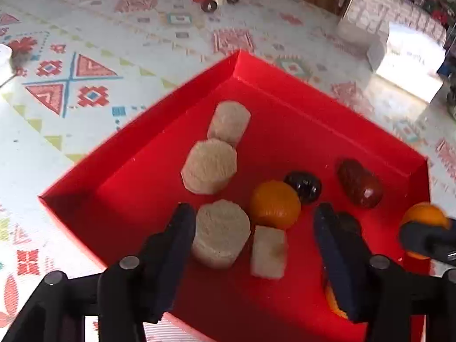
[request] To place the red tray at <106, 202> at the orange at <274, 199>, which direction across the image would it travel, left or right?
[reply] right
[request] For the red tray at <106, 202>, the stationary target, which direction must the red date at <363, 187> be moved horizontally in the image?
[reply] left
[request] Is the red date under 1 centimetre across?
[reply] no
